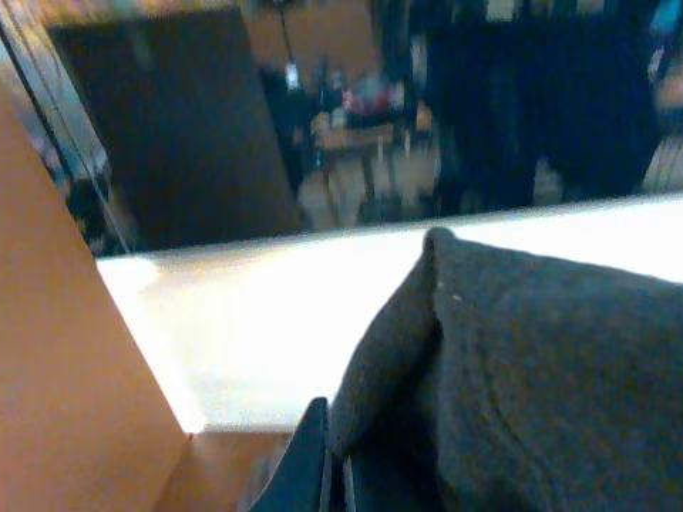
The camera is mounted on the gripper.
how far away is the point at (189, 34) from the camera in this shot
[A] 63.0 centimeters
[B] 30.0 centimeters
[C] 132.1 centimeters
[A] 63.0 centimeters
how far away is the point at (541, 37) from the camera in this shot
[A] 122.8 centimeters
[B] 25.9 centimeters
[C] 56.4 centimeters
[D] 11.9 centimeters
[C] 56.4 centimeters
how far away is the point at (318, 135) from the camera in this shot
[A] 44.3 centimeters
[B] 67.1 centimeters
[B] 67.1 centimeters
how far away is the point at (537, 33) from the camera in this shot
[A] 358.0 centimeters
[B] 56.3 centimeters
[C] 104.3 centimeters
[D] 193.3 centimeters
[B] 56.3 centimeters
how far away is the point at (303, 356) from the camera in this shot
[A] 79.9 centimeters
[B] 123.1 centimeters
[A] 79.9 centimeters
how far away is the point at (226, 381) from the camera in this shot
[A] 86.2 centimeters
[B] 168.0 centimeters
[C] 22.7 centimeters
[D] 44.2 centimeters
[A] 86.2 centimeters
